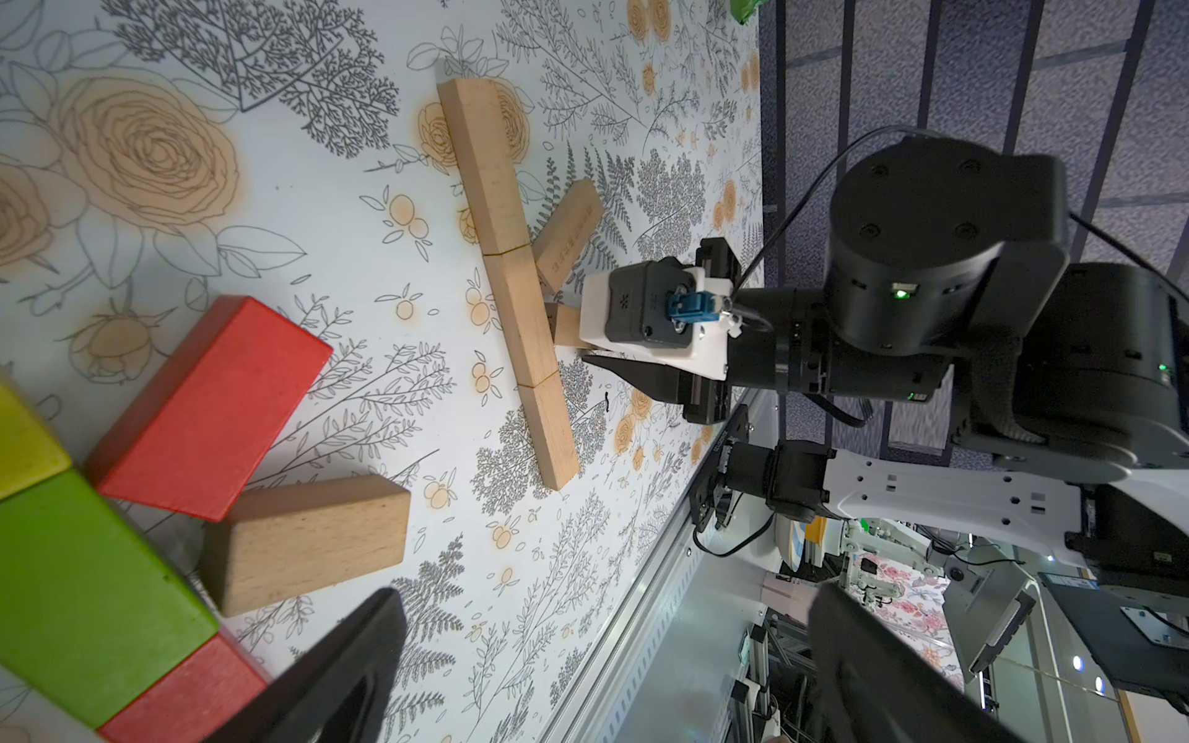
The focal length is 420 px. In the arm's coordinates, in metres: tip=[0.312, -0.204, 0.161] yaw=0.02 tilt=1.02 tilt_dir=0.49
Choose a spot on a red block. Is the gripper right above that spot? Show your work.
Red block: at (179, 455)
Where the gripper would land: (357, 497)
Error right in the image ≈ -0.048 m
Error up in the image ≈ 0.026 m
Image right, in the arm's axes = (cos(yaw), sin(yaw)) = (cos(0.02), sin(0.02)) = (1.000, 0.020)
Image up, in the arm's axes = (-sin(yaw), cos(yaw)) = (-0.020, 1.000)
Move = error right × image right + error up × image up = -0.048 × (1.000, 0.020) + 0.026 × (-0.020, 1.000) = (-0.049, 0.025) m
Target = tip + move = (0.312, -0.204) + (-0.049, 0.025) = (0.263, -0.179) m
Distance to move = √((-0.049)² + 0.025²) = 0.055 m
Lined up (within 0.02 m)? 0.055 ≥ 0.02, so no
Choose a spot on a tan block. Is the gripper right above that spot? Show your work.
Tan block: at (299, 537)
Where the gripper would land: (357, 497)
Error right in the image ≈ -0.020 m
Error up in the image ≈ -0.008 m
Image right, in the arm's axes = (cos(yaw), sin(yaw)) = (cos(0.02), sin(0.02)) = (1.000, 0.020)
Image up, in the arm's axes = (-sin(yaw), cos(yaw)) = (-0.020, 1.000)
Move = error right × image right + error up × image up = -0.020 × (1.000, 0.020) + (-0.008) × (-0.020, 1.000) = (-0.020, -0.008) m
Target = tip + move = (0.312, -0.204) + (-0.020, -0.008) = (0.292, -0.212) m
Distance to move = √((-0.020)² + (-0.008)²) = 0.022 m
Lined up (within 0.02 m)? 0.022 ≥ 0.02, so no
